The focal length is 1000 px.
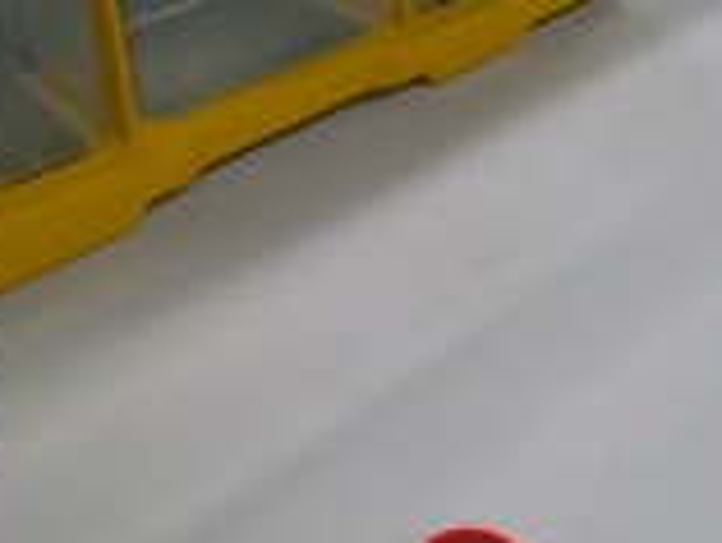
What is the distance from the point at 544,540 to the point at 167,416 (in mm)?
102

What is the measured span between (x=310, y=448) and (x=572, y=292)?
9.9 centimetres

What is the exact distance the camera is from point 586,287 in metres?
0.31

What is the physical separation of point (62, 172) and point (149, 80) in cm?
4.0

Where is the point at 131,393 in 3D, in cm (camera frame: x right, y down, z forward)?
(-6.2, 3.3, 26.9)

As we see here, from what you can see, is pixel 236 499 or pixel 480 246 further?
pixel 480 246

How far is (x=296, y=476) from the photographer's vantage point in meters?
0.25

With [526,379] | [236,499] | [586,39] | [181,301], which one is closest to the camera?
[236,499]

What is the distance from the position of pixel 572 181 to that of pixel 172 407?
0.16m

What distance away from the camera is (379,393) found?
0.893 ft

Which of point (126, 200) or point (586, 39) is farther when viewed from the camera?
point (586, 39)

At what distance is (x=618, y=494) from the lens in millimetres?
248

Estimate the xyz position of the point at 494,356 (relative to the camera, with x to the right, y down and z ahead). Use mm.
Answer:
(38, 24, 283)

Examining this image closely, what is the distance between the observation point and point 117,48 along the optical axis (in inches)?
11.59

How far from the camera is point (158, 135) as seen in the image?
0.32 m

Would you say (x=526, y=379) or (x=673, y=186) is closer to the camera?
(x=526, y=379)

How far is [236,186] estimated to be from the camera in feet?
1.13

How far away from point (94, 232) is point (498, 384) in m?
0.13

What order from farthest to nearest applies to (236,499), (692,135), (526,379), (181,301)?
1. (692,135)
2. (181,301)
3. (526,379)
4. (236,499)

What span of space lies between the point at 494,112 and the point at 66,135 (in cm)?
16.2

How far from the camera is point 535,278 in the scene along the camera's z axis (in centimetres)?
30.9

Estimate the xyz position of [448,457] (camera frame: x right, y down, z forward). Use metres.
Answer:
(0.022, 0.048, 0.255)

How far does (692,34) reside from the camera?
0.43m
